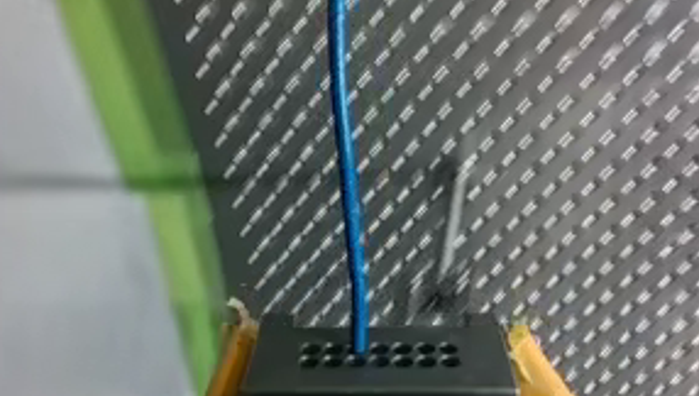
### Is the gap between the camera and the black perforated connector seen at 380,387 smaller than 30 centimeters? Return a boolean.
True

### i need the depth for the spot at pixel 666,89
(in centimeters)
36.1 centimeters

### how far away is the spot at pixel 441,301 from the camera in this shot
(in centimeters)
44.6 centimeters

### Does the spot at pixel 465,30 lie beyond 50 centimeters of the camera? Return a boolean.
False

